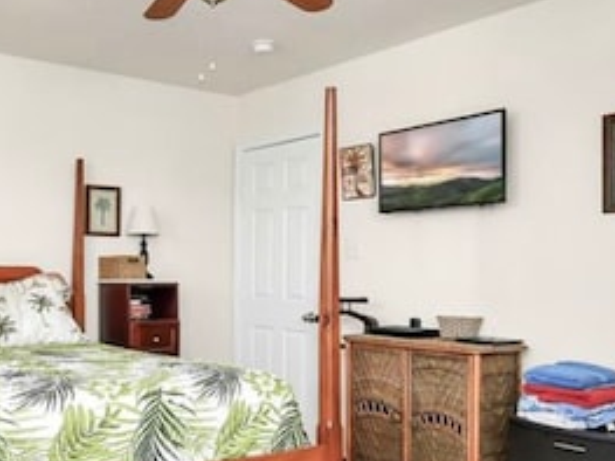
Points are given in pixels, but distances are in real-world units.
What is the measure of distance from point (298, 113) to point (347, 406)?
187 cm

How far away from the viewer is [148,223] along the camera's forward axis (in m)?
4.60

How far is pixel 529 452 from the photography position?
10.4 feet

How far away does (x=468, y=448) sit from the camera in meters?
3.39

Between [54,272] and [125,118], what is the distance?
3.60 ft

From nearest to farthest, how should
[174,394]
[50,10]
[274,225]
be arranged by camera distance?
1. [174,394]
2. [50,10]
3. [274,225]

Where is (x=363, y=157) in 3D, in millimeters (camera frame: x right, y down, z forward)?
(300, -409, 4472)

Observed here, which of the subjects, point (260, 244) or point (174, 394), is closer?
point (174, 394)

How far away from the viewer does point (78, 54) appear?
4.28 m

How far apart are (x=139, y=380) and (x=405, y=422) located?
66.5 inches

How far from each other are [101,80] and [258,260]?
1.54 m

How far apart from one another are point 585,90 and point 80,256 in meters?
2.80

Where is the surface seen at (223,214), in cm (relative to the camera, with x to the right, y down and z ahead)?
(-60, -11, 527)

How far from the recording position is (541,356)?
142 inches

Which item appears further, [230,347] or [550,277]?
[230,347]

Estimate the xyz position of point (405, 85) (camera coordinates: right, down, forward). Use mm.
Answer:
(507, -777, 4273)

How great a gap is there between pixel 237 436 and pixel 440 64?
7.80 ft

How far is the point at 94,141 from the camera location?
15.2 ft

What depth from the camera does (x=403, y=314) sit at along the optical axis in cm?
422

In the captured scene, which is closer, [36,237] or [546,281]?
[546,281]

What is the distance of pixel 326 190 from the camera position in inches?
112

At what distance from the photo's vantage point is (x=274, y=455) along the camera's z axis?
8.61 feet

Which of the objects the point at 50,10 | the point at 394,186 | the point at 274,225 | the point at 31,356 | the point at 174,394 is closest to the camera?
the point at 174,394
